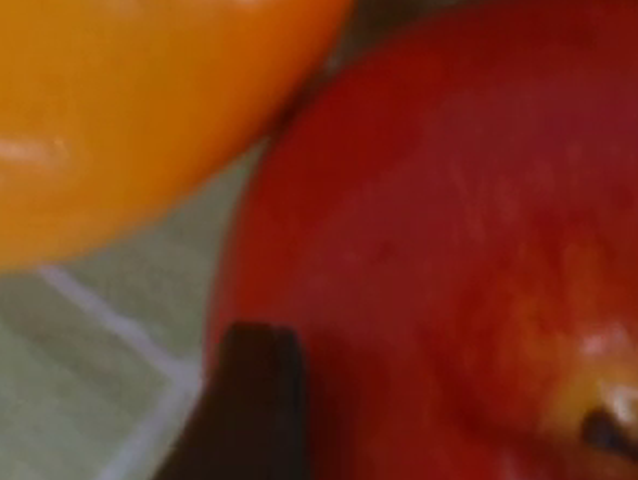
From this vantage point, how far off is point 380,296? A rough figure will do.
About 0.11 m.
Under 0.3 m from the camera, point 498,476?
yep
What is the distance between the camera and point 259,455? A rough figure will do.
0.09 m, roughly.
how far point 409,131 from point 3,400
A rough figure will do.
Just about 0.09 m.
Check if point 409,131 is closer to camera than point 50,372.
yep
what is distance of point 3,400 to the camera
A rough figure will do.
It's 0.19 m away.
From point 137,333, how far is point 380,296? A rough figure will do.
Roughly 0.08 m.
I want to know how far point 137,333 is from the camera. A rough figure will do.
Roughly 0.18 m from the viewpoint.
